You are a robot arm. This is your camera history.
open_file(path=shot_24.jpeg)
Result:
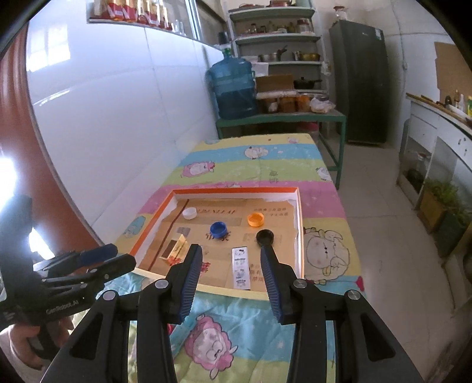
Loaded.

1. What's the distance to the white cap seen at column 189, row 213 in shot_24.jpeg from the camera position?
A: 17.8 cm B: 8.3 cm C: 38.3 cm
C
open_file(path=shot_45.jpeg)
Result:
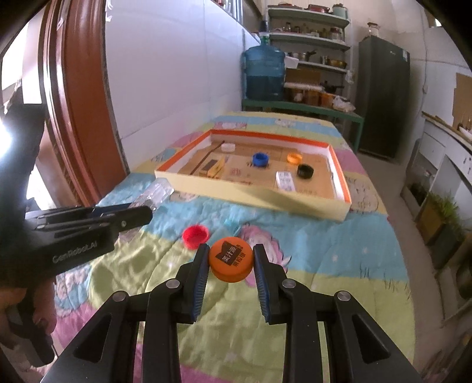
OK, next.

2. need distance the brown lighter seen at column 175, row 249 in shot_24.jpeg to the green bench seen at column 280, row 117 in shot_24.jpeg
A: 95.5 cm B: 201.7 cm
A
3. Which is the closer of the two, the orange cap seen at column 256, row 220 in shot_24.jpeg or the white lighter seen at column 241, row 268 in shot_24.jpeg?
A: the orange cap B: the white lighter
B
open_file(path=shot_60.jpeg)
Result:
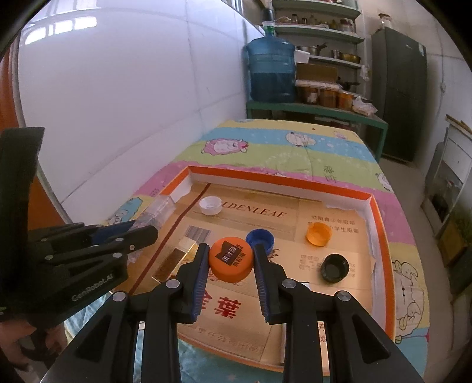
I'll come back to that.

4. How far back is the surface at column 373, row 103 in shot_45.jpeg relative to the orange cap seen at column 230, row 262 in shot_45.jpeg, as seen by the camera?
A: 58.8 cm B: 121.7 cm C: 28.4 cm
B
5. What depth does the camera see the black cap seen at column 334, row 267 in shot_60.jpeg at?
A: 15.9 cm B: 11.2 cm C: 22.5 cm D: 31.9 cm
A
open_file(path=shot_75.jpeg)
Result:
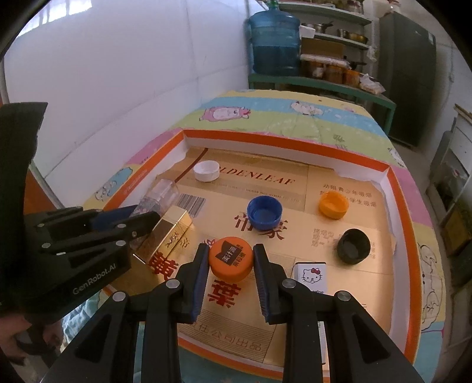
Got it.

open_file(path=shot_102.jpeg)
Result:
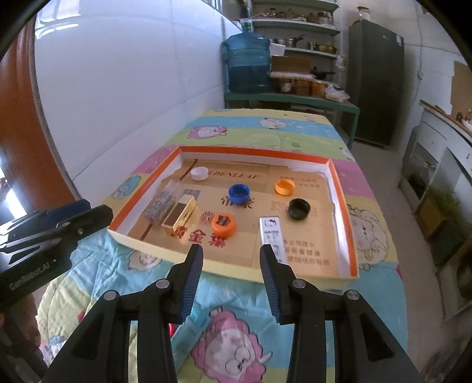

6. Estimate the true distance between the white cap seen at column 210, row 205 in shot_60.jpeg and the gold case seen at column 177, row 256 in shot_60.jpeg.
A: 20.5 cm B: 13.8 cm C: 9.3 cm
C
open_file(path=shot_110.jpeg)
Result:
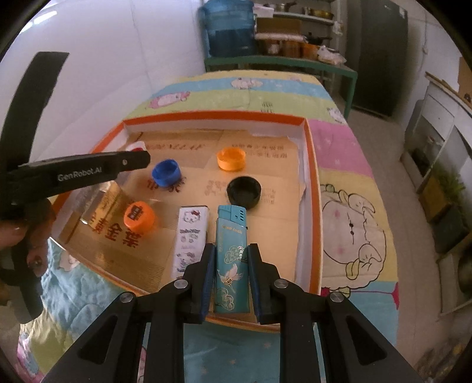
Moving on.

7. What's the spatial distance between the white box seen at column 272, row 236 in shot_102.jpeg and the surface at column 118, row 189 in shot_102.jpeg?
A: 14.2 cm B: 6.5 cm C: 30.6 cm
C
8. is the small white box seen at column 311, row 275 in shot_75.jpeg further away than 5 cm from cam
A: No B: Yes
B
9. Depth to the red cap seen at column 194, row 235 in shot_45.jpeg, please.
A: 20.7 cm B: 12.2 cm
A
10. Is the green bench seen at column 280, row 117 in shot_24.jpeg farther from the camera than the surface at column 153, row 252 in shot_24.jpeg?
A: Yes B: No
A
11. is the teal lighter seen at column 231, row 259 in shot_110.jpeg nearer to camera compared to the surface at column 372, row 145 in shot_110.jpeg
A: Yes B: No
A
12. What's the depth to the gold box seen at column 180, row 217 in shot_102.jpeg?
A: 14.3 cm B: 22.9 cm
B
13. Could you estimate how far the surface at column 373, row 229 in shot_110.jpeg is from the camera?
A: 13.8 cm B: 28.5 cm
A
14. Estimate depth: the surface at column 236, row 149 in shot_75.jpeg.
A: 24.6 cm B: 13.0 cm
A
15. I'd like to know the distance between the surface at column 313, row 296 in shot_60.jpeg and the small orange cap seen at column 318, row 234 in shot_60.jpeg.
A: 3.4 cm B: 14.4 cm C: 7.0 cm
B
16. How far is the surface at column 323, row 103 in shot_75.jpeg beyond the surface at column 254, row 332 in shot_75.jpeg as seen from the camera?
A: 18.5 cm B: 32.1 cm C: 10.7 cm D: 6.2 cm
B
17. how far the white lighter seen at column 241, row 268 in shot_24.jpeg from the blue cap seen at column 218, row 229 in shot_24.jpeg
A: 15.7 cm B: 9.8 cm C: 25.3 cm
B
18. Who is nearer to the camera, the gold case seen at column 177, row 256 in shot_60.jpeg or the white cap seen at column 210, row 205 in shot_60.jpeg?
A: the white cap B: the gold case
B
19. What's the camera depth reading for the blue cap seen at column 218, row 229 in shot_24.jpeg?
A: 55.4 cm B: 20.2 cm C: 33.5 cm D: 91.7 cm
C
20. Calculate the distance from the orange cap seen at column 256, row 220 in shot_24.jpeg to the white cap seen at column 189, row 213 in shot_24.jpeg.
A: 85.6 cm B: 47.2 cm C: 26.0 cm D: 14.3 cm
D
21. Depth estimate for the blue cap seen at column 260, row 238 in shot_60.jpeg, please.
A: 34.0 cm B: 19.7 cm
B
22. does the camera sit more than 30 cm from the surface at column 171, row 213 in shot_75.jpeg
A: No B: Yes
A
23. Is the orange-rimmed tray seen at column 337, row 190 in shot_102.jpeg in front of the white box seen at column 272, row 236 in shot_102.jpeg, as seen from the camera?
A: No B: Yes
A
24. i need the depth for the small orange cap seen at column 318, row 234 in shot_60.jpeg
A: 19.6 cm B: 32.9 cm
A
